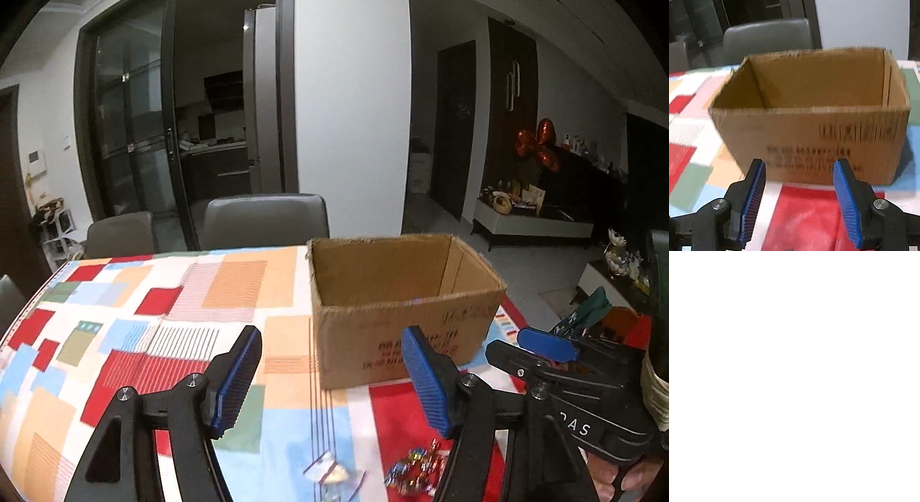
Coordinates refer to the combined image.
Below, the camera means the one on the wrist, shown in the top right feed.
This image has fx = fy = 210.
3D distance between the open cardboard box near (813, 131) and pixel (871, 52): 16.2cm
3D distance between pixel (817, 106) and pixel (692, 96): 42.9cm
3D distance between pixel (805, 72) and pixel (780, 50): 38.3cm
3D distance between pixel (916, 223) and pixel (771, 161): 23.2cm
